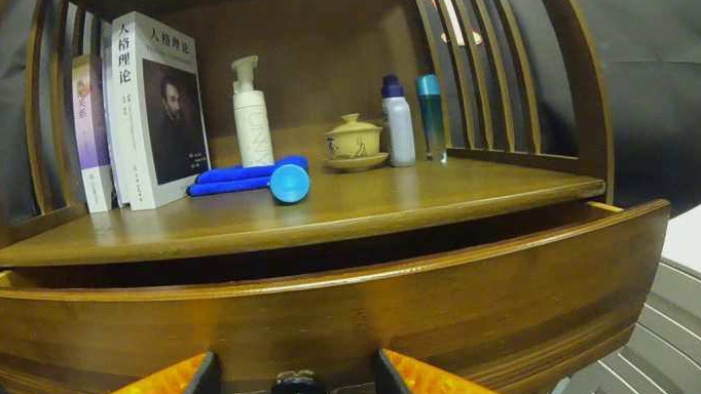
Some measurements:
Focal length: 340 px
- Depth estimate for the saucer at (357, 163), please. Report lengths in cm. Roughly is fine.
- Looks like 42 centimetres.
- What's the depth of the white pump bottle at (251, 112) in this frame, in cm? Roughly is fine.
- It's about 41 centimetres away.
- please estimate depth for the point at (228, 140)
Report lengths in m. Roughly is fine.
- Depth: 0.51 metres.
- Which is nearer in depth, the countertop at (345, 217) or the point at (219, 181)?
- The countertop at (345, 217) sits closer.
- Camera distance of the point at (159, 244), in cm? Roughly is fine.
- The depth is 18 centimetres.
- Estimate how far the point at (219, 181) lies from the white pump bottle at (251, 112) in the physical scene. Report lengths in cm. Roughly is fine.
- Estimated: 11 centimetres.
